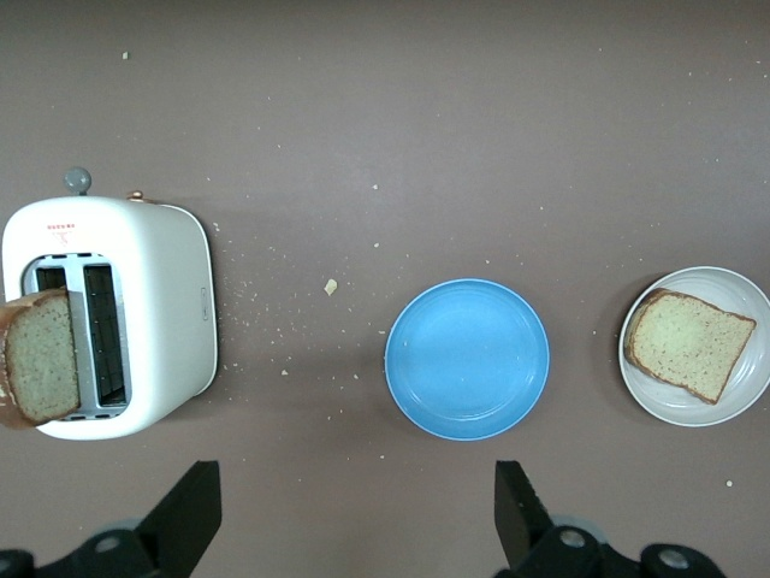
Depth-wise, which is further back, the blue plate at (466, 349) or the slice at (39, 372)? Looks like the blue plate.
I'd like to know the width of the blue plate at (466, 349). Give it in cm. Approximately 19.8 centimetres.
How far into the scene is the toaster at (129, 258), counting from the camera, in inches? 16.0 inches from the camera.
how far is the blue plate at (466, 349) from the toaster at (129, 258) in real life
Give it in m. About 0.379 metres apart.
